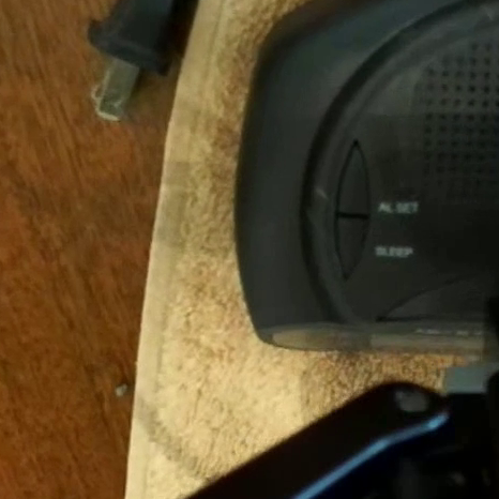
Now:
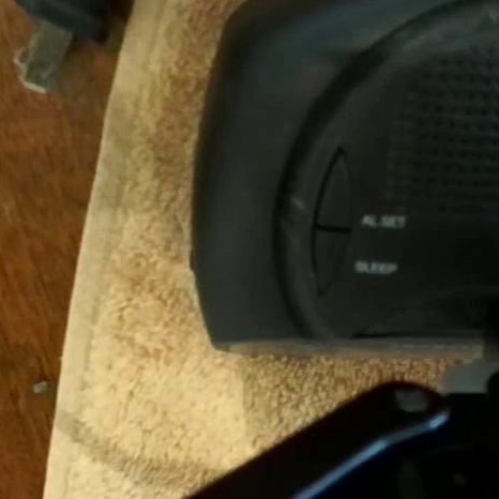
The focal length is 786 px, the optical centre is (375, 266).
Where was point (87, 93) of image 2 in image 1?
[154, 123]
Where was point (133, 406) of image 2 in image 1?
[201, 405]
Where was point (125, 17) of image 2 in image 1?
[183, 50]
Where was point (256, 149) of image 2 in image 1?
[296, 156]
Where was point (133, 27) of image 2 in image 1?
[189, 58]
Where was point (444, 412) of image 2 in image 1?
on the gripper
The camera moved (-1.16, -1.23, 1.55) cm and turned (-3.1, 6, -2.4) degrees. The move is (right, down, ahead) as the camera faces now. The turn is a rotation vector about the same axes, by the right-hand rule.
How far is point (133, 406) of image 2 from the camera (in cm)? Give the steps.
Match in image 1: (201, 405)
Lens distortion: small
Corrected for the turn = (201, 405) rotated by (3.1, -6, 2.4) degrees = (109, 356)
Disparity in y = 356 − 406 = -50 px
Pixels from centre = 356 − 266 = 90 px
Depth = (focal length × move down − pixels from centre × move ahead) ÷ disparity = (786 × (-1.23) − 90 × 1.55) ÷ (-50) = (-966.78 − 139.5) ÷ (-50) = -1106.28 ÷ (-50) = 22.1 cm
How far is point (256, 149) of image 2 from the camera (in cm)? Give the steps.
Match in image 1: (296, 156)
Lens distortion: small
Corrected for the turn = (296, 156) rotated by (3.1, -6, 2.4) degrees = (216, 105)
Disparity in y = 105 − 149 = -44 px
Pixels from centre = 105 − 266 = -161 px
Depth = (focal length × move down − pixels from centre × move ahead) ÷ disparity = (786 × (-1.23) − (-161) × 1.55) ÷ (-44) = (-966.78 − (-249.55)) ÷ (-44) = -717.23 ÷ (-44) = 16.3 cm
